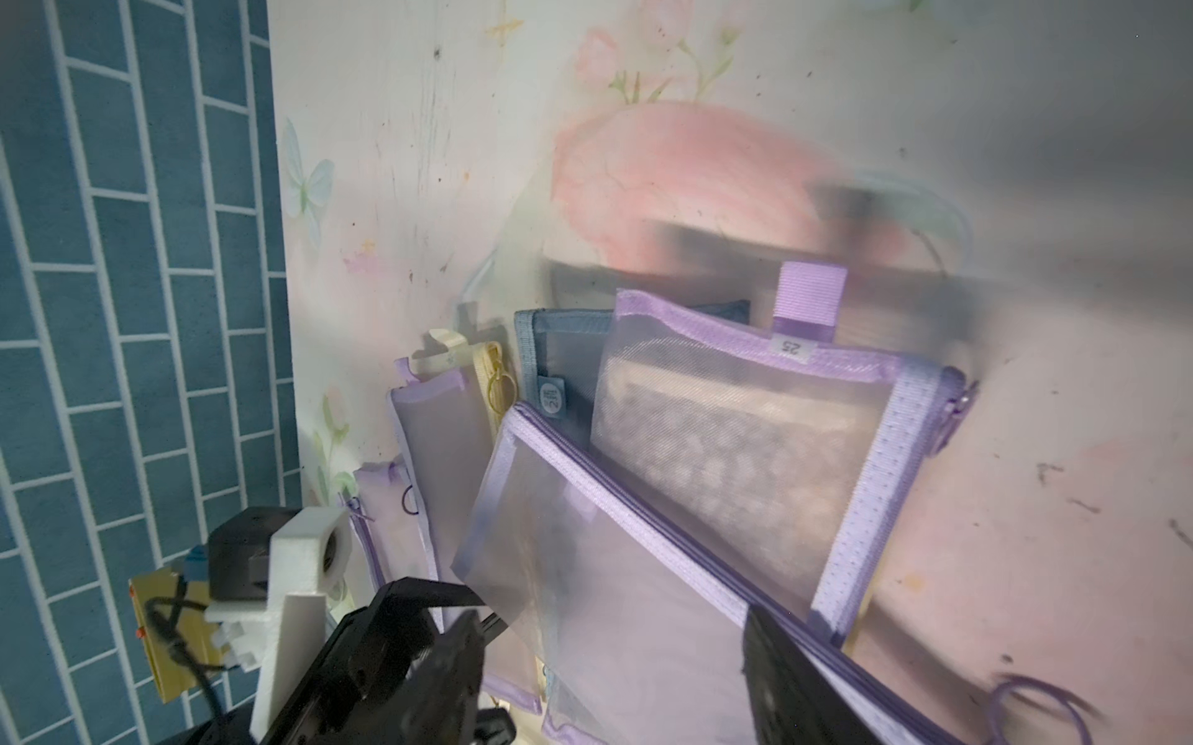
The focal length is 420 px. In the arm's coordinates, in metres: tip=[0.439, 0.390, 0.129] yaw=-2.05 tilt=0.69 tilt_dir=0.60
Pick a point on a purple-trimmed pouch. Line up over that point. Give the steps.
Purple-trimmed pouch: pixel (772, 436)
Where the gripper would land: (737, 489)
Offset right in the picture ≈ 0.012 m
Offset up in the picture ≈ 0.023 m
Picture right, in the arm's axes = (cos(yaw), sin(yaw)) = (cos(-2.05), sin(-2.05)) = (-0.461, -0.887)
Picture up, in the arm's axes = (-sin(yaw), cos(yaw)) = (0.887, -0.461)
Move = offset right × picture right + offset up × picture up = 0.012 × (-0.461, -0.887) + 0.023 × (0.887, -0.461) = (0.015, -0.021) m
New position = tip + move = (0.439, 0.390) + (0.015, -0.021) = (0.454, 0.369) m
Distance to move = √(0.015² + (-0.021)²) = 0.026 m
Lined up already (within 0.02 m)? 0.026 ≥ 0.02, so no
